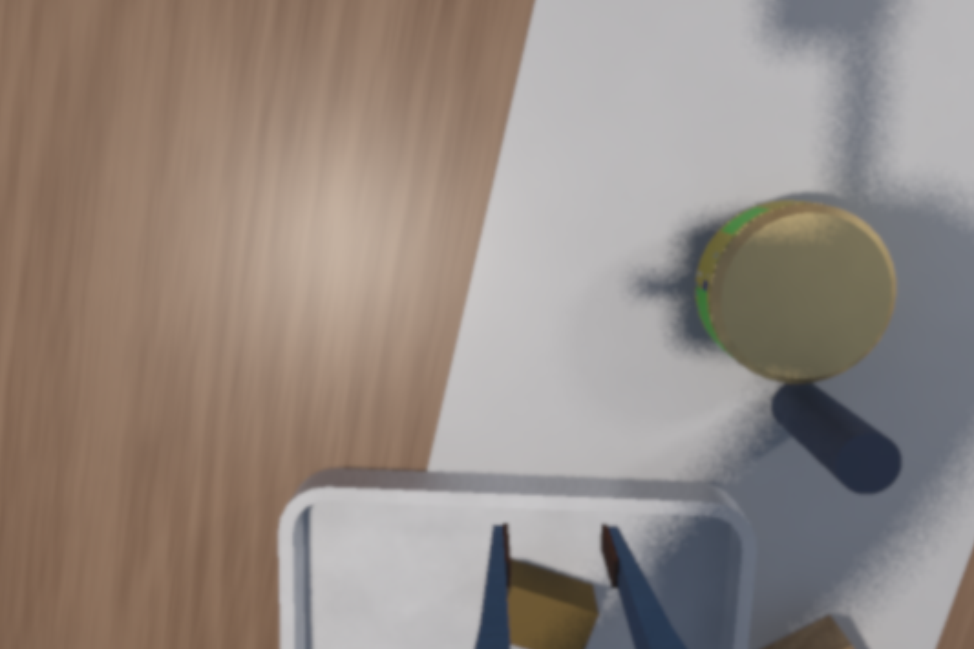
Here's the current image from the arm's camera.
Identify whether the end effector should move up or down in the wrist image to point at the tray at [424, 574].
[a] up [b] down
[b] down
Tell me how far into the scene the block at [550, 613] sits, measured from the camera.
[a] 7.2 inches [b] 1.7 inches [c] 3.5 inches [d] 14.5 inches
[d] 14.5 inches
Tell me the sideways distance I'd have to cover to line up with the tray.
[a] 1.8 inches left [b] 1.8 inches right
[a] 1.8 inches left
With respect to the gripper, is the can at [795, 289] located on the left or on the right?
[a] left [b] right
[b] right
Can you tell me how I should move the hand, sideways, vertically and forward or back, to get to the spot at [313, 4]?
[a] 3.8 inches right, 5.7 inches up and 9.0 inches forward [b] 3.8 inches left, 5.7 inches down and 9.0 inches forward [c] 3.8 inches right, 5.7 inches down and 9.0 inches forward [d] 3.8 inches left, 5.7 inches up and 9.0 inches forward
[d] 3.8 inches left, 5.7 inches up and 9.0 inches forward
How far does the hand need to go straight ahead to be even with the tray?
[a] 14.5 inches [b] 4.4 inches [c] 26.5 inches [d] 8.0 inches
[d] 8.0 inches
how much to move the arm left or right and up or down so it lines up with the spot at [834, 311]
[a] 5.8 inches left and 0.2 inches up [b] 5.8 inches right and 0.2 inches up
[b] 5.8 inches right and 0.2 inches up
